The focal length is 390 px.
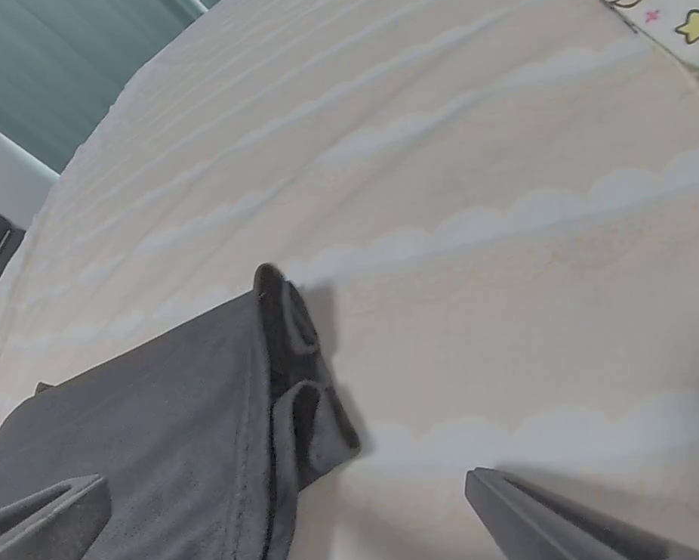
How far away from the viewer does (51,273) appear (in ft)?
1.448

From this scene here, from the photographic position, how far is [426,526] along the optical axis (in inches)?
4.05

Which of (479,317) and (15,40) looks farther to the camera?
(15,40)

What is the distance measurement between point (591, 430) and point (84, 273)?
43.5 centimetres

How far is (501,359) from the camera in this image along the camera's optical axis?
11.7 cm

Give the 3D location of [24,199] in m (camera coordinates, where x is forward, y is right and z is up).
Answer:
(1.848, -1.959, 0.514)

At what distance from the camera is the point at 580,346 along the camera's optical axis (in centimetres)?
10.7

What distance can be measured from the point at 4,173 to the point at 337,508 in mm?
2704

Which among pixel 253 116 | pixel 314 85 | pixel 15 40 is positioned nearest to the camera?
pixel 314 85

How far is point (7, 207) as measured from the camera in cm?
175.9

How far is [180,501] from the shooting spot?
0.123 metres

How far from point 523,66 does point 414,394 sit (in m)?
0.160

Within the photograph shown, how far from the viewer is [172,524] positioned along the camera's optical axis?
4.63 inches

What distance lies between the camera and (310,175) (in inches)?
8.56

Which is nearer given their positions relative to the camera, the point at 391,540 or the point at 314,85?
the point at 391,540

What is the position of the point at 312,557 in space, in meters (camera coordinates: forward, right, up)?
(0.112, -0.009, -0.091)

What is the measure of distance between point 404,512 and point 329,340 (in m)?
0.069

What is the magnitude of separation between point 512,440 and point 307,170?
6.90 inches

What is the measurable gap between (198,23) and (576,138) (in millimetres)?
1154

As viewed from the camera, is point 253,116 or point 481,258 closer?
point 481,258

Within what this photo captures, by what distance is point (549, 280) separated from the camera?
12.1 cm

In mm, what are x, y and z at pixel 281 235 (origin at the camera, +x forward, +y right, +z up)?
(203, -35, 23)

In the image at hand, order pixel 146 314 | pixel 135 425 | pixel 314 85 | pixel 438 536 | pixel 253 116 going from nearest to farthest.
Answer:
pixel 438 536, pixel 135 425, pixel 146 314, pixel 314 85, pixel 253 116
